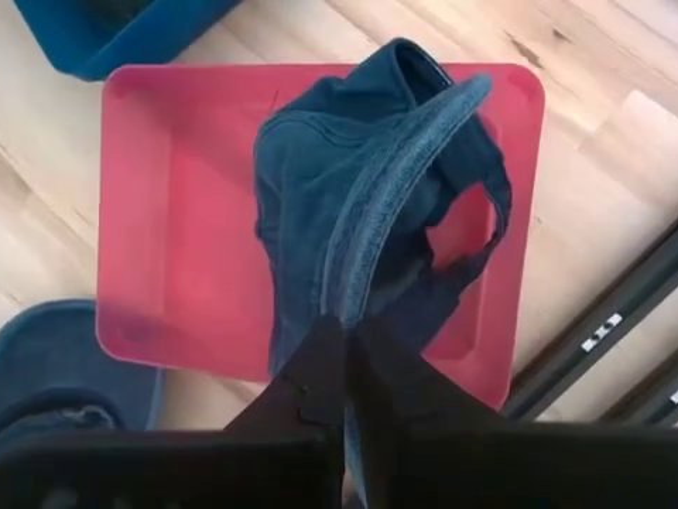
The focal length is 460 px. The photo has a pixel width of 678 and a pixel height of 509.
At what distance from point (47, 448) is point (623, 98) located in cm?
34.2

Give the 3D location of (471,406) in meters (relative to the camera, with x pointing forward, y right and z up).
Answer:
(0.066, 0.018, -0.021)

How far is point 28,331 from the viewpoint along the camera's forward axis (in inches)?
12.96

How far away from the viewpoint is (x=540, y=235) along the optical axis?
0.30 meters

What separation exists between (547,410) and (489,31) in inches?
9.60

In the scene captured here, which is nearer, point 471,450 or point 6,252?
point 471,450

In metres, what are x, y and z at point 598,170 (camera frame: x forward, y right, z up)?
(0.297, 0.160, 0.052)

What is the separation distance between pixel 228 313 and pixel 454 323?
0.16 metres

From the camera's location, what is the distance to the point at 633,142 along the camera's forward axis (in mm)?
293

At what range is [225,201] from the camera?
334mm

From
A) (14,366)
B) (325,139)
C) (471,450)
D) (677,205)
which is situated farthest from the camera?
(14,366)

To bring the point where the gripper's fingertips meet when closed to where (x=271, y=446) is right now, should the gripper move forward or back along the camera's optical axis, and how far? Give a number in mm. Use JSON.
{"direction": "back", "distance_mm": 75}

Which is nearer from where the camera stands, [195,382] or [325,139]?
[325,139]

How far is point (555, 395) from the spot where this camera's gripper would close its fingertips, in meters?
0.24

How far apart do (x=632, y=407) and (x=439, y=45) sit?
0.833 feet

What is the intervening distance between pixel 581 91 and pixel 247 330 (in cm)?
27.2

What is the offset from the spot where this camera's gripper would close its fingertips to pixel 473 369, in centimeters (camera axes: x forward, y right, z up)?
(20.4, 8.9, -5.8)

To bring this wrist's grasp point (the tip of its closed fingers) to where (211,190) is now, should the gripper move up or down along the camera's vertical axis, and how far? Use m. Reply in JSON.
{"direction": "up", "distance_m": 0.067}

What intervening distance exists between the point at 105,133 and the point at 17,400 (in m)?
0.22

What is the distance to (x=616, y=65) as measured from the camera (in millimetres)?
291

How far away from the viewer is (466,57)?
30.3 centimetres

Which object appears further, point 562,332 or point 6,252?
point 6,252

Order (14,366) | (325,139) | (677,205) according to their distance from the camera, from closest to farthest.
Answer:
1. (325,139)
2. (677,205)
3. (14,366)

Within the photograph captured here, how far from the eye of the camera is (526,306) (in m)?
0.31

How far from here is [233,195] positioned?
333mm

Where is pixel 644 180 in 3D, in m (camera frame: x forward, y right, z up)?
(0.293, 0.185, 0.045)

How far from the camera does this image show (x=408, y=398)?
0.07 metres
